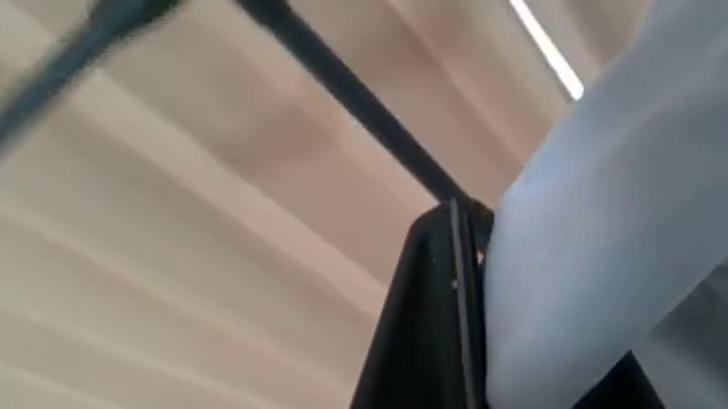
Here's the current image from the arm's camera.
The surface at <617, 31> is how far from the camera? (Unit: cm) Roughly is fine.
Maybe 70 cm.
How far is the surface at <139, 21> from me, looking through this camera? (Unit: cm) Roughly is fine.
Somewhere near 38 cm.
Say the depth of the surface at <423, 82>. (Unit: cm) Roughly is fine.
The surface at <423, 82> sits about 75 cm away.
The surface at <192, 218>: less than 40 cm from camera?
no
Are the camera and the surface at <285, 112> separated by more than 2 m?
no
